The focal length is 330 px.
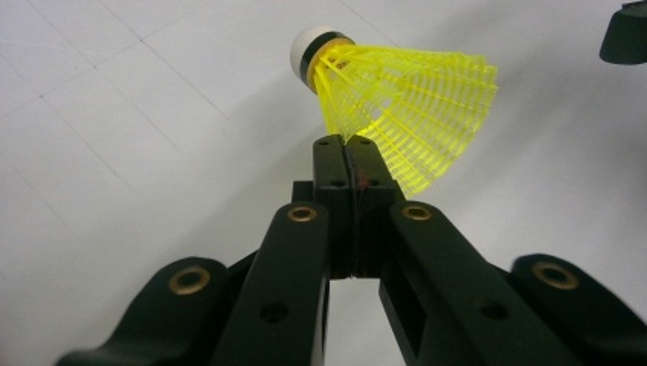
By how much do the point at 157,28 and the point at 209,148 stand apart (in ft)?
0.292

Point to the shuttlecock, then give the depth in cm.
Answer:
[405,99], 12.0 cm

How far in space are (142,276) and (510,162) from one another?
0.211 m

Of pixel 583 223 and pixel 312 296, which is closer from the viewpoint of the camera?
pixel 312 296

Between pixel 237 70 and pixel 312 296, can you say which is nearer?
pixel 312 296

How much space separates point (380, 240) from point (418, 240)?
0.052ft

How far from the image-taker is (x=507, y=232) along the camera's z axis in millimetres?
184

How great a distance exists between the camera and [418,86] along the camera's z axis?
114mm

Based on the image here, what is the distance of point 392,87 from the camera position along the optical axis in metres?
0.118

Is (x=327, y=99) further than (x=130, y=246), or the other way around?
(x=130, y=246)

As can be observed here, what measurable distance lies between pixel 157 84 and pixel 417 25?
176 mm

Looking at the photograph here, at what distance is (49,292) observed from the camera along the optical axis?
141 millimetres

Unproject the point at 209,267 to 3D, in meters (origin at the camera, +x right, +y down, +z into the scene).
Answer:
(-0.021, 0.015, 0.060)

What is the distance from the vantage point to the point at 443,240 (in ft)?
0.200

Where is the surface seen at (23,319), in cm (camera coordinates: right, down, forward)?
(-12.4, 5.6, 13.6)

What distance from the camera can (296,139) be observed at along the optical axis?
18.6 cm

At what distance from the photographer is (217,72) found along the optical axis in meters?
0.195

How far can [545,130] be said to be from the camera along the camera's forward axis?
0.710 feet
